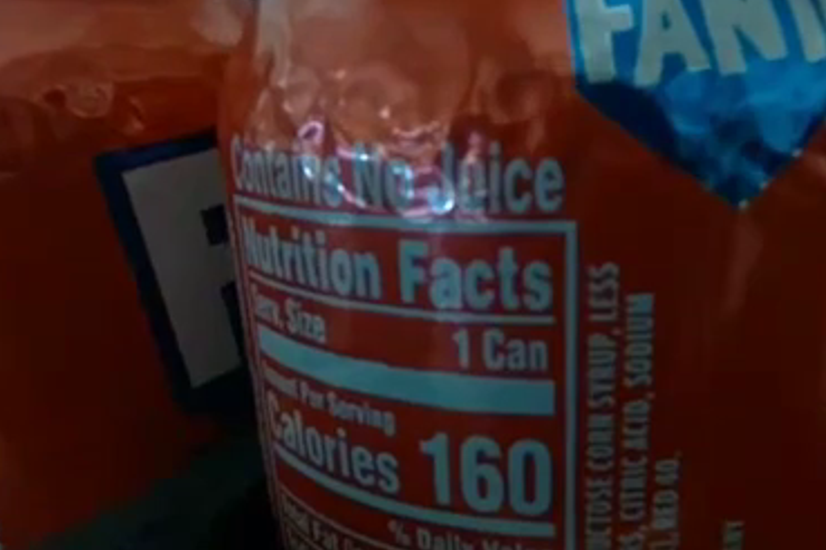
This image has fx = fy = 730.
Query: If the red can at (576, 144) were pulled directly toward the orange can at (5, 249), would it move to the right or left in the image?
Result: Left
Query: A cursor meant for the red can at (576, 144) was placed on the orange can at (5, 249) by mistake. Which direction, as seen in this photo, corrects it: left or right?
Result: Right
